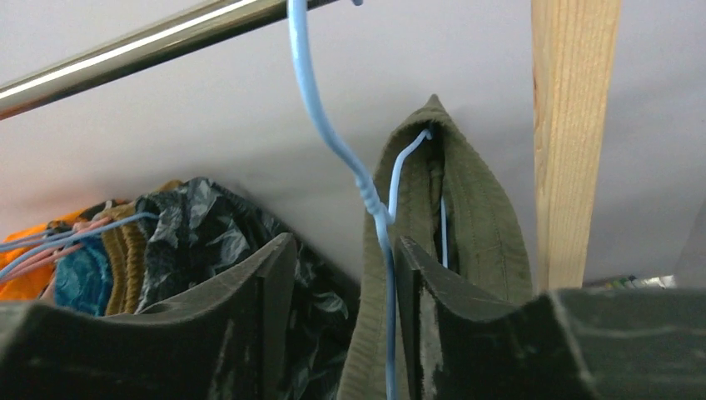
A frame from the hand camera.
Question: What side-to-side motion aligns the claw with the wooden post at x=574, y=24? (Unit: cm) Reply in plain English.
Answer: The sideways correction needed to align the end effector with the wooden post at x=574, y=24 is 5.0 centimeters to the right.

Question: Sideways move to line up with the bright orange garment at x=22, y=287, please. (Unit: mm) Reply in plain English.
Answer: With respect to the gripper tips, the lateral displacement of the bright orange garment at x=22, y=287 is 338 millimeters to the left.

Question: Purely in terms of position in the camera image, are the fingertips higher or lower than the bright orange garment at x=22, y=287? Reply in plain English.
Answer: The fingertips are higher in the camera image.

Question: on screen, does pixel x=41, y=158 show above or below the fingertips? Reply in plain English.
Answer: In the photo, pixel x=41, y=158 is above the fingertips.

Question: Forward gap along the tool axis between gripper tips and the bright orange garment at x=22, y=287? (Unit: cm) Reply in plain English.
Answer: The axial distance from the jaws to the bright orange garment at x=22, y=287 is 8.2 centimeters.

